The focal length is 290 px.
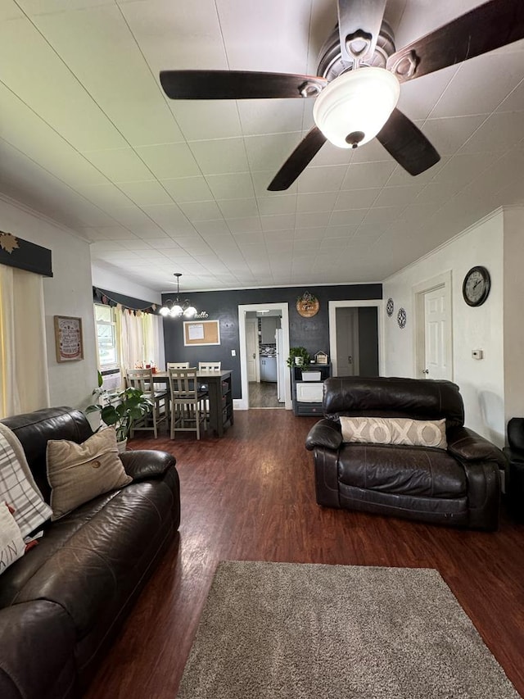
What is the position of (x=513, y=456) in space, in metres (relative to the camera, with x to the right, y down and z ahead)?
(1.98, 0.84, 2.28)

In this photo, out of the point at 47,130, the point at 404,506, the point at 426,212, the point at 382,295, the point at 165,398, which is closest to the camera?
the point at 47,130

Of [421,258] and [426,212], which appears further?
[421,258]

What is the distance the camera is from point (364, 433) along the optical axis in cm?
253

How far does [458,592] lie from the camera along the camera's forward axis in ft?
5.18

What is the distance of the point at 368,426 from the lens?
2.55m

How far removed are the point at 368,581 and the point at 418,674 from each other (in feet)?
1.53

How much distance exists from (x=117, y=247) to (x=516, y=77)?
11.4 ft

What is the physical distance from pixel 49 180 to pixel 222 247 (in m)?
1.74

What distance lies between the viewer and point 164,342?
630 cm

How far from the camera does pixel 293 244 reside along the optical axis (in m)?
3.43

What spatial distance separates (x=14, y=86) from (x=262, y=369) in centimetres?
854

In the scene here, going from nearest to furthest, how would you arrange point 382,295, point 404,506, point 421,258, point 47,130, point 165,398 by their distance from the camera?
1. point 47,130
2. point 404,506
3. point 421,258
4. point 165,398
5. point 382,295

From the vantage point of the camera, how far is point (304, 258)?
4.05 meters

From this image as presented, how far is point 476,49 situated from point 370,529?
255 centimetres

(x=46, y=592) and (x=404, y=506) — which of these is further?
(x=404, y=506)

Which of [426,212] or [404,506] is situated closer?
[404,506]

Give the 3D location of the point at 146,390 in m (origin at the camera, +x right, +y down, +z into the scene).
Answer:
(-1.80, 0.64, 4.54)

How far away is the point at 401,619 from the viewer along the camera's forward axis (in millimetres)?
1416

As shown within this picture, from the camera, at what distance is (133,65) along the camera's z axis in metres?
1.16

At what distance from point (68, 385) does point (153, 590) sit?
1.99 metres

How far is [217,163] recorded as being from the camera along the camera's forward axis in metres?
1.81

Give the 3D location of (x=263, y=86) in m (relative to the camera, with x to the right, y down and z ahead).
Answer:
(0.00, -0.90, 0.99)
